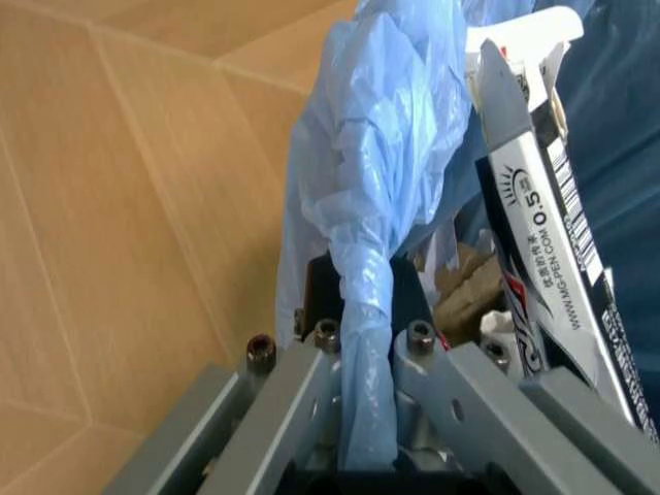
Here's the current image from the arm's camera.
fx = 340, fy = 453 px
Figure out whether point 209,103 or point 139,304 is nearer the camera.
A) point 209,103
B) point 139,304

B

Estimate the distance from the camera to point 114,317.
A) 0.18 m
B) 0.39 m

B

Give the depth of point 255,326 relative to the camera.
A) 0.16 m
B) 0.41 m
C) 0.26 m

B

distance point 114,317 and point 255,326
A) 0.16 m
B) 0.31 m
C) 0.58 m

A

Does point 18,150 fall at a range of less than 0.7 m from the camera?
A) No
B) Yes

B

What's the distance between point 209,103 and point 139,304?
A) 0.09 m
B) 0.15 m
C) 0.24 m

C

how far behind point 27,198, depth-wise, is point 182,46?
A) 0.20 m
B) 0.11 m

B

